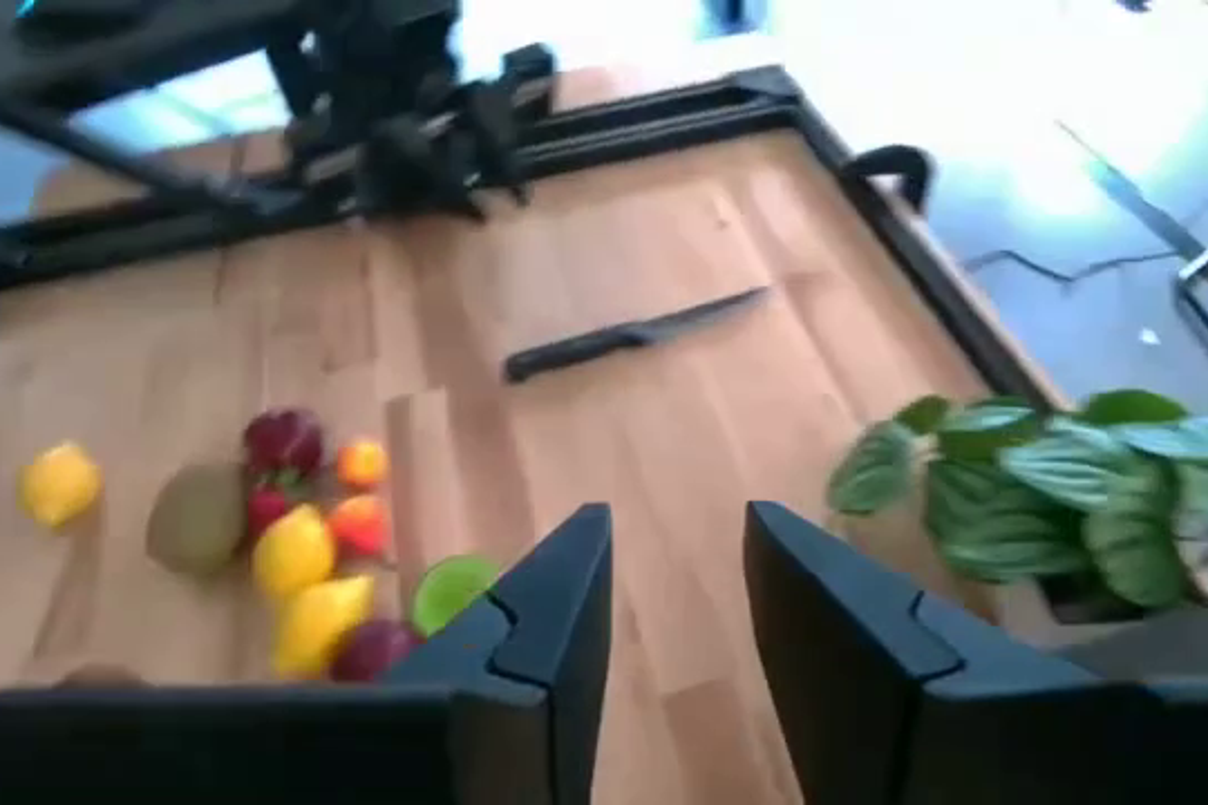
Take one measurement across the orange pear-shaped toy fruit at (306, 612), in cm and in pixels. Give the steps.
Actual span ~ 3.5 cm
Endpoints: (289, 599), (339, 638)
Span in pixels = sqrt((339 - 289)**2 + (638 - 599)**2) = 63 px
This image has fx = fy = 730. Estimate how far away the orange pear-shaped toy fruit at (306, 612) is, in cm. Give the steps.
Distance = focal length * actual span / span in pixels = 730 * 3.5 / 63 = 40.6 cm
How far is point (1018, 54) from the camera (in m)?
2.350
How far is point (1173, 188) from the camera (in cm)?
190.7
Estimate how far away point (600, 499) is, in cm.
46.0
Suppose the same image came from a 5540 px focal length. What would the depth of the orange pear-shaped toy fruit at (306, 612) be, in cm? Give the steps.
Distance = focal length * actual span / span in pixels = 5540 * 3.5 / 63 = 307.8 cm
